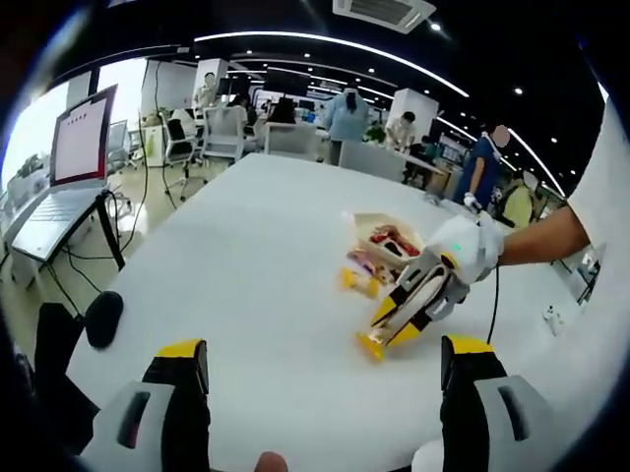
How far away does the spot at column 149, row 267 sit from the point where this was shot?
Around 285 mm
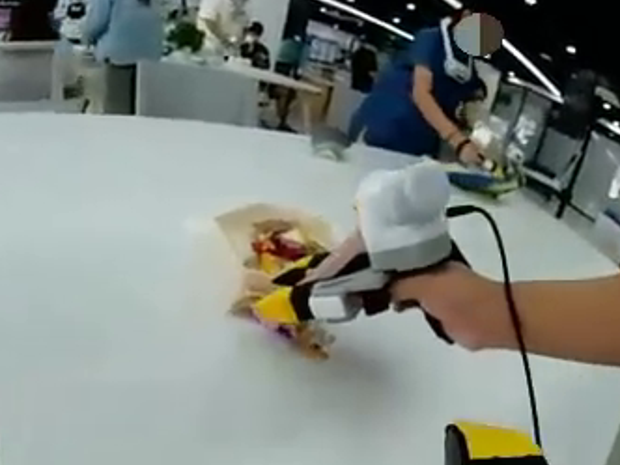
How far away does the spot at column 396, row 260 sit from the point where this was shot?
Around 296 mm
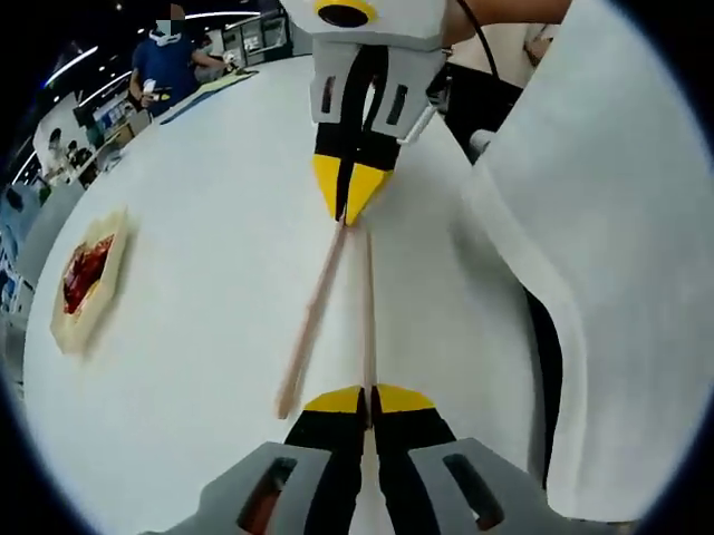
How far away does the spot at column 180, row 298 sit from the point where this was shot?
Around 148 mm
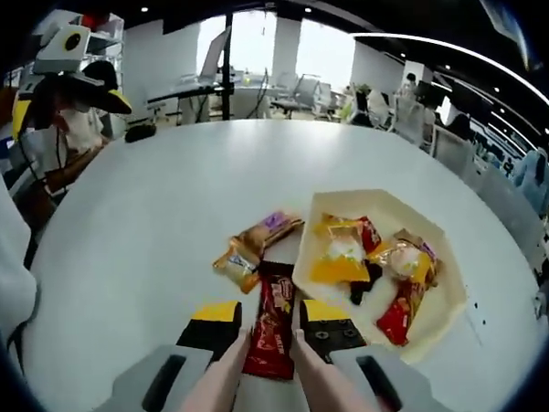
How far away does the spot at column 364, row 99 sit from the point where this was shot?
Around 1844 mm
